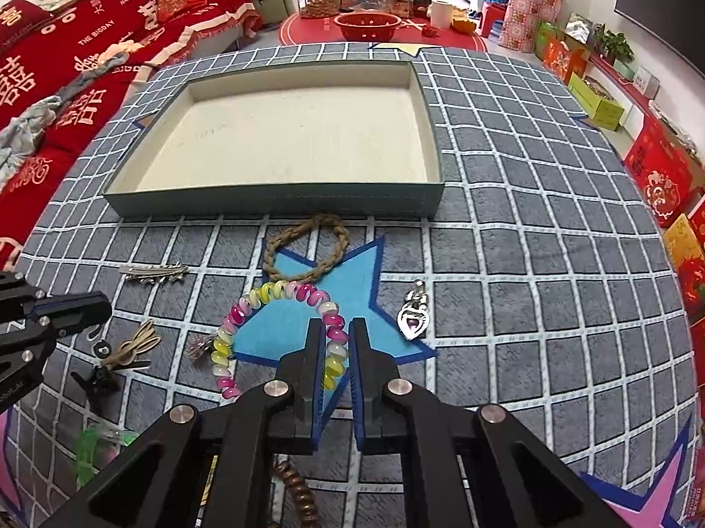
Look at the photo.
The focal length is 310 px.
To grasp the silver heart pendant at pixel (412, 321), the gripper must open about 0.7 inches.
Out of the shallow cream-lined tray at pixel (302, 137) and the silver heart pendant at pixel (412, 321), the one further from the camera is the shallow cream-lined tray.
